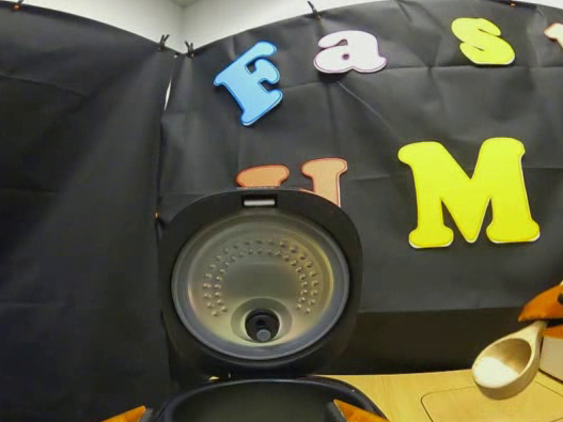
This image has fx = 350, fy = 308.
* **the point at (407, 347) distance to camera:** 69.2 centimetres
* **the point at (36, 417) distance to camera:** 54.7 centimetres
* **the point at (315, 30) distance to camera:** 98.1 centimetres
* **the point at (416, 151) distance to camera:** 76.5 centimetres
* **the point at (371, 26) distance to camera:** 89.6 centimetres
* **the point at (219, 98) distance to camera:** 107.2 centimetres
